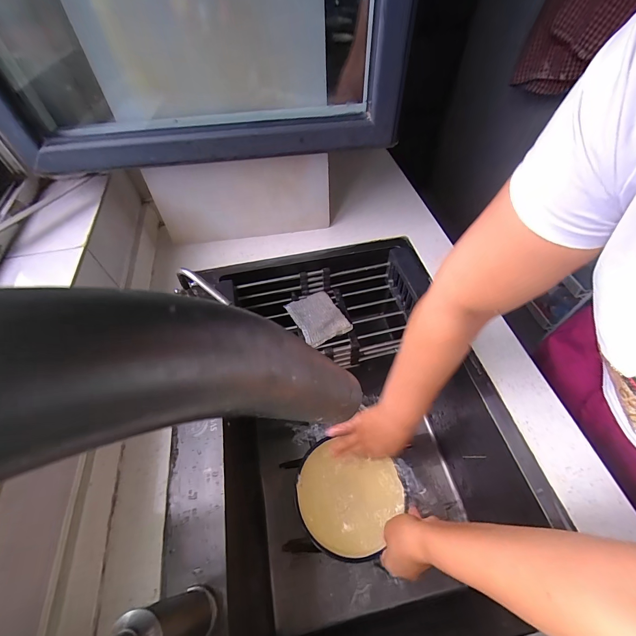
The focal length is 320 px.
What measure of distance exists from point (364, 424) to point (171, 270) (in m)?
0.472

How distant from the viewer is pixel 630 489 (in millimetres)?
429

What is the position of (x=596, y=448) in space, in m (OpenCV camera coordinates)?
(0.413, 0.193, 0.470)

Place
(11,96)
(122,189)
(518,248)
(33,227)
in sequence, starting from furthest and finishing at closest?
1. (122,189)
2. (33,227)
3. (11,96)
4. (518,248)

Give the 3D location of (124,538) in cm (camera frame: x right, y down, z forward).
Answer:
(-22.1, 25.1, 36.2)

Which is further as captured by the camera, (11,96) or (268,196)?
(268,196)

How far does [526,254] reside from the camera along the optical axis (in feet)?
0.936

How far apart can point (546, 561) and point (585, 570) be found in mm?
27

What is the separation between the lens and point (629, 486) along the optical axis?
42.8 cm

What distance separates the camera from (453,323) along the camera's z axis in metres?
0.353

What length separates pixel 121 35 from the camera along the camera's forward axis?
77.1 cm

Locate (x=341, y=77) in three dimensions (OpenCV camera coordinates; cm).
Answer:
(6.7, -67.4, 88.8)

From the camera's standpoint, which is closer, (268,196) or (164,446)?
(164,446)

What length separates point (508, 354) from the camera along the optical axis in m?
0.487

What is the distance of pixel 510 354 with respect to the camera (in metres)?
0.487

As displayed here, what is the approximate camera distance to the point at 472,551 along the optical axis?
32.2cm

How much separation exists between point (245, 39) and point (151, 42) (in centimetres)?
22.8

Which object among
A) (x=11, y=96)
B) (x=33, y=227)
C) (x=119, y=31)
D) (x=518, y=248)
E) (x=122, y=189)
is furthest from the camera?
(x=119, y=31)

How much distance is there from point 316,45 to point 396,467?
3.543 feet

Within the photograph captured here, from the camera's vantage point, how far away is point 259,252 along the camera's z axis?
2.115 ft

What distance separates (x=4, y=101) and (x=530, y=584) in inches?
30.85

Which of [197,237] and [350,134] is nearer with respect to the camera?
[350,134]

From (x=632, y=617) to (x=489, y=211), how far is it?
1.065 feet
